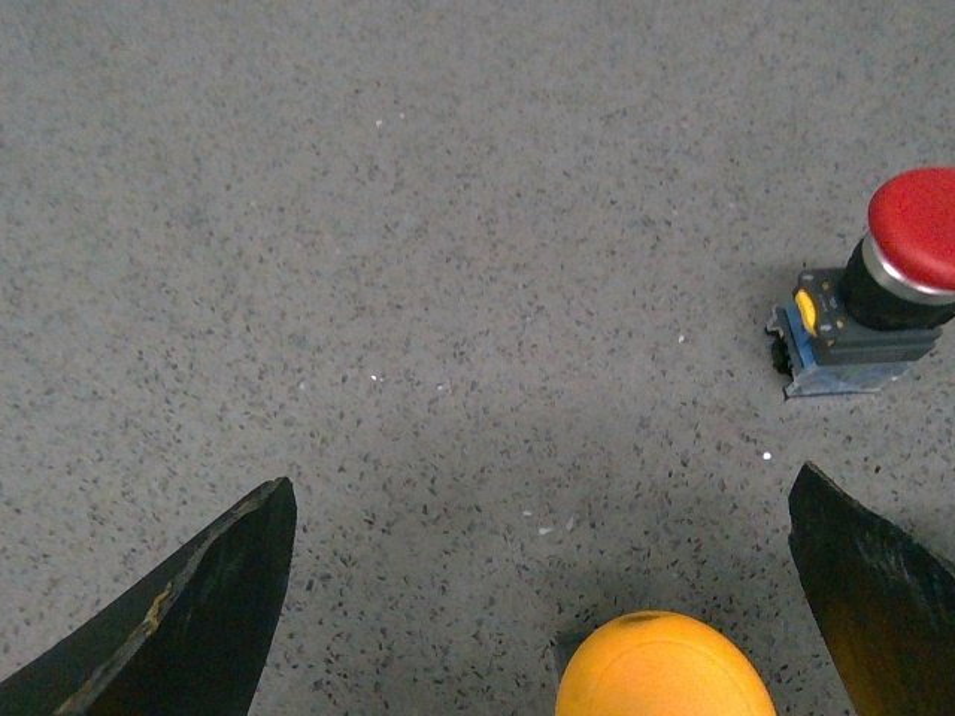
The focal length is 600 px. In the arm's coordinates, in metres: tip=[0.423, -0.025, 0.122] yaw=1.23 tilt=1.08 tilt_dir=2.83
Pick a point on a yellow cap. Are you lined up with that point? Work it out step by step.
Yellow cap: at (664, 669)
Spot straight below the gripper: (516, 598)
Error right in the picture ≈ 0.024 m
Error up in the picture ≈ -0.025 m
Picture right, in the arm's axes = (cos(yaw), sin(yaw)) = (cos(1.23), sin(1.23)) = (0.334, 0.942)
Picture up, in the arm's axes = (-sin(yaw), cos(yaw)) = (-0.942, 0.334)
Move = error right * picture right + error up * picture up = 0.024 * (0.334, 0.942) + (-0.025) * (-0.942, 0.334) = (0.032, 0.014) m
Goal = tip + move = (0.423, -0.025) + (0.032, 0.014) = (0.455, -0.011) m
Length of the move = sqrt(0.032^2 + 0.014^2) = 0.035 m
Lined up (within 0.02 m)? 0.035 >= 0.02, so no
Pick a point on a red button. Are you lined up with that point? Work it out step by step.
Red button: at (907, 237)
Spot straight below the gripper: (516, 598)
Error right in the picture ≈ 0.096 m
Error up in the picture ≈ 0.069 m
Picture right, in the arm's axes = (cos(yaw), sin(yaw)) = (cos(1.23), sin(1.23)) = (0.334, 0.942)
Picture up, in the arm's axes = (-sin(yaw), cos(yaw)) = (-0.942, 0.334)
Move = error right * picture right + error up * picture up = 0.096 * (0.334, 0.942) + 0.069 * (-0.942, 0.334) = (-0.033, 0.113) m
Goal = tip + move = (0.423, -0.025) + (-0.033, 0.113) = (0.390, 0.088) m
Length of the move = sqrt((-0.033)^2 + 0.113^2) = 0.118 m
Lined up (within 0.02 m)? 0.118 >= 0.02, so no
